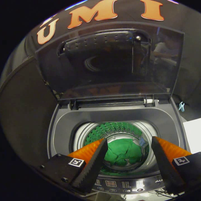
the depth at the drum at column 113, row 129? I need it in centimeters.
31.2 centimeters
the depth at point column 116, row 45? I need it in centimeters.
14.7 centimeters
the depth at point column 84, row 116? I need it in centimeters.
30.2 centimeters
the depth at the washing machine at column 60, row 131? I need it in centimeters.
26.0 centimeters
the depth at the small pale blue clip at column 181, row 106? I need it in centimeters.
83.0 centimeters
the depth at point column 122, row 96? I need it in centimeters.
25.4 centimeters
